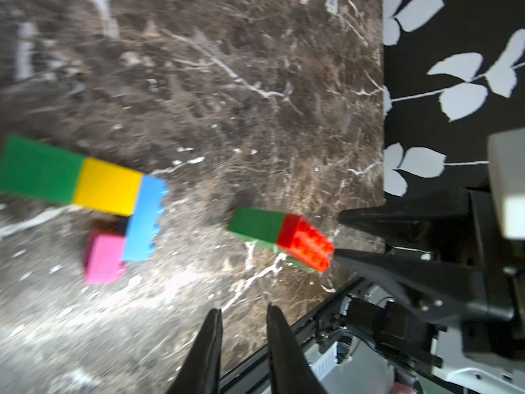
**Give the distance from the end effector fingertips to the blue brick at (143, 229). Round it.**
12 centimeters.

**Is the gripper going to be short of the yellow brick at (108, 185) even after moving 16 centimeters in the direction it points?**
No.

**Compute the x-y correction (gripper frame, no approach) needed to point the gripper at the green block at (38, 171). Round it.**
Left by 13 centimeters, then up by 4 centimeters.

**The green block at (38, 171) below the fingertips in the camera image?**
No.

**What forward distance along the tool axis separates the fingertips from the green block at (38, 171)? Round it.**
7 centimeters.

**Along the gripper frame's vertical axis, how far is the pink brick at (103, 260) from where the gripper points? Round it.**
Down by 3 centimeters.

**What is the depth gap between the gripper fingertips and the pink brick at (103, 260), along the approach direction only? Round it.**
6 centimeters.

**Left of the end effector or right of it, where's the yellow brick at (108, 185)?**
Left.

